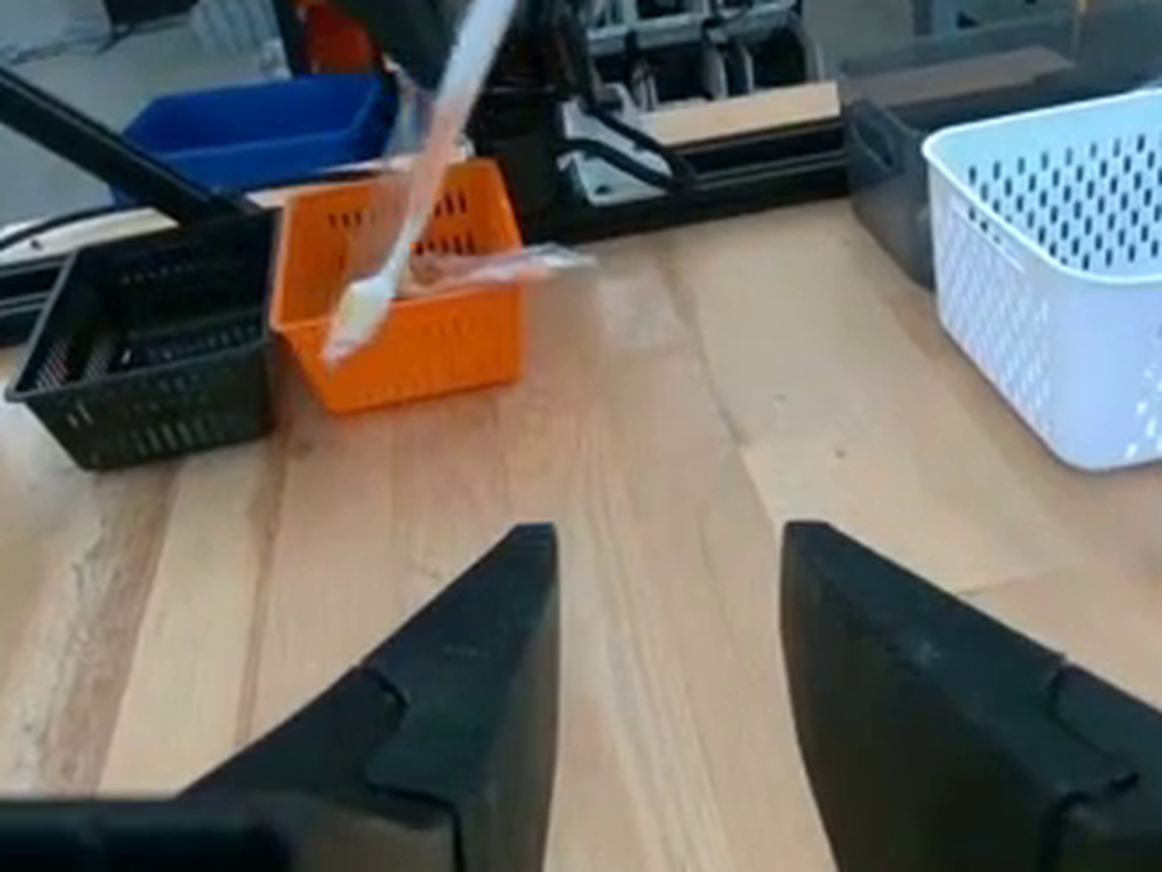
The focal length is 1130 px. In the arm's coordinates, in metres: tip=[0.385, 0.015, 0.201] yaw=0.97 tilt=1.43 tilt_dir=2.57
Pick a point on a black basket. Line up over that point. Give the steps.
Black basket: pixel (141, 383)
Where the gripper would land: below the image
Error right in the image ≈ -0.208 m
Error up in the image ≈ 0.323 m
Image right, in the arm's axes = (cos(yaw), sin(yaw)) = (cos(0.97), sin(0.97)) = (0.565, 0.825)
Image up, in the arm's axes = (-sin(yaw), cos(yaw)) = (-0.825, 0.565)
Move = error right × image right + error up × image up = -0.208 × (0.565, 0.825) + 0.323 × (-0.825, 0.565) = (-0.384, 0.011) m
Goal = tip + move = (0.385, 0.015) + (-0.384, 0.011) = (0.001, 0.026) m
Distance to move = √((-0.384)² + 0.011²) = 0.384 m
Lined up before the move (within 0.02 m)? 0.384 ≥ 0.02, so no
